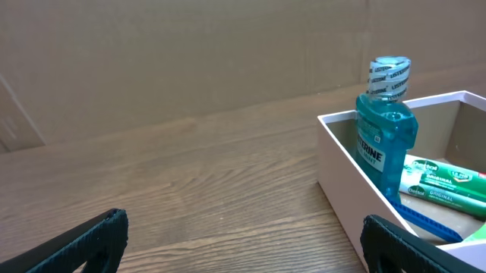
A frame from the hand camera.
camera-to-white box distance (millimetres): 317
